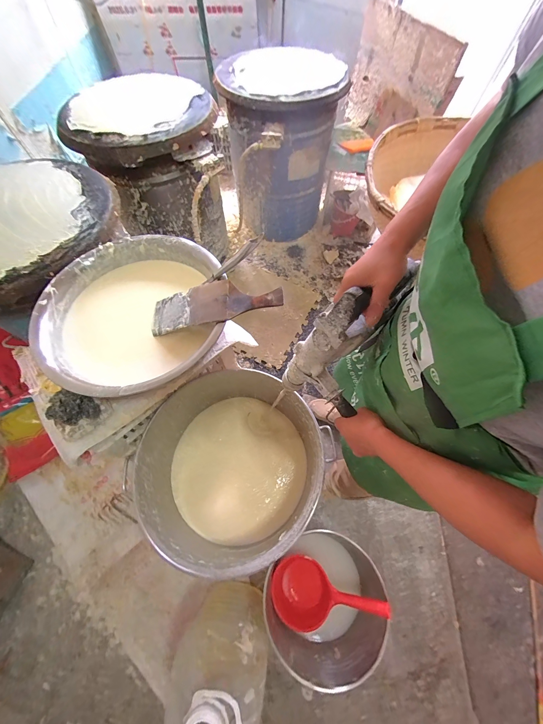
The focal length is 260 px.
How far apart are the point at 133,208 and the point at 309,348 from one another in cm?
123.6

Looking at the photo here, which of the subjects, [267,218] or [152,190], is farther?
[267,218]

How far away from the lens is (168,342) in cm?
65.6

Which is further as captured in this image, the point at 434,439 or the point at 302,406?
the point at 302,406

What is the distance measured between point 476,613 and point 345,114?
2.61 m

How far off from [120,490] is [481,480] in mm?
1321

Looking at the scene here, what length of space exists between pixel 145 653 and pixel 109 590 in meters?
0.26

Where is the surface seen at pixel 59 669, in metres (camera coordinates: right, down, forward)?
(-0.765, 1.110, 0.933)

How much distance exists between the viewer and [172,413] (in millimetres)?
845

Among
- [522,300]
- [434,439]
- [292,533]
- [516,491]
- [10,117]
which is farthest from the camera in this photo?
[10,117]

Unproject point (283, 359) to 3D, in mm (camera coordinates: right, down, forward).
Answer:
(66, -16, 1428)

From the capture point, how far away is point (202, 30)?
1705 mm

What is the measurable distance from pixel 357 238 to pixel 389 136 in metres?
0.88

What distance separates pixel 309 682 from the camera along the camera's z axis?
690mm

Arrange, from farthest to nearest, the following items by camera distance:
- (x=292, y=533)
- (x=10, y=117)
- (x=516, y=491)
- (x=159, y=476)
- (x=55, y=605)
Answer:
(x=10, y=117), (x=55, y=605), (x=159, y=476), (x=292, y=533), (x=516, y=491)

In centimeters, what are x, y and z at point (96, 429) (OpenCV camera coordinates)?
(-43.3, 16.7, 64.2)

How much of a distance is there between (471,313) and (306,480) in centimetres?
84.4

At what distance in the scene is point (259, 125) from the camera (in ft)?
4.07

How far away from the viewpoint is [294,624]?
2.526 feet

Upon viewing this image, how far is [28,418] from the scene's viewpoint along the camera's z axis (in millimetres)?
1072

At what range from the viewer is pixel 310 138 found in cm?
130.8

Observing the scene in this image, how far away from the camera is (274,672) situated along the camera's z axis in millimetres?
959

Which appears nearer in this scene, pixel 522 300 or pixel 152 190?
pixel 522 300
